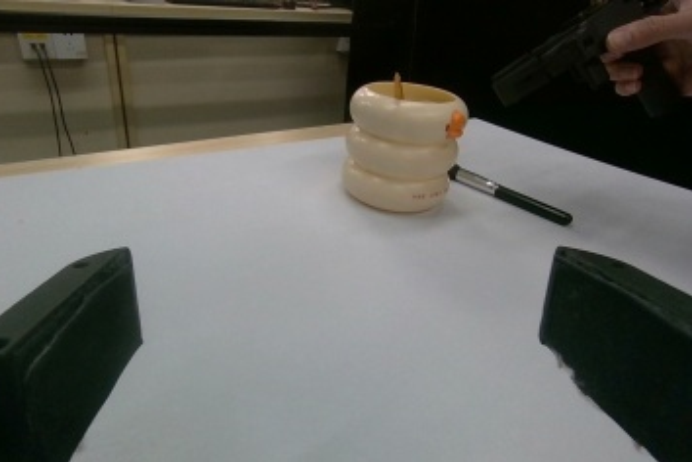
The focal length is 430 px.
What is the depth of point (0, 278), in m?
0.266
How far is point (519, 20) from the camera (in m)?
1.103
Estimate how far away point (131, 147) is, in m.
1.552
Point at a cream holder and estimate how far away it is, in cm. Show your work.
Pixel: (403, 149)
Edges: (346, 140), (457, 153)
Apparent span = √((457 - 346)² + (153 - 140)²) = 112 px
Real span ≈ 9.7 cm
Depth = focal length × real span / apparent span = 430 × 9.7 / 112 = 37.2 cm
